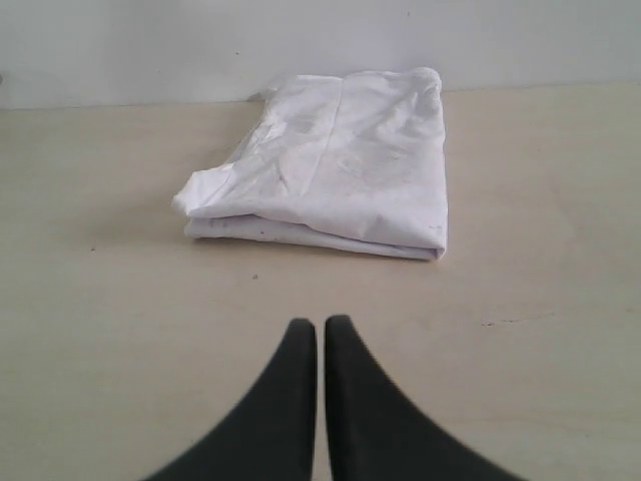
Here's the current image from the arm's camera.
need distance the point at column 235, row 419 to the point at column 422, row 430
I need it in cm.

2.7

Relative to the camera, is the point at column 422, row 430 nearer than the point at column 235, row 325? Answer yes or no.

Yes

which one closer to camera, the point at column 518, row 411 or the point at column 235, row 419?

point at column 235, row 419

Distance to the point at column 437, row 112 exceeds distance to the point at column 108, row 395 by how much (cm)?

20.0

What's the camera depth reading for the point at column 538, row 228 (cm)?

40.7

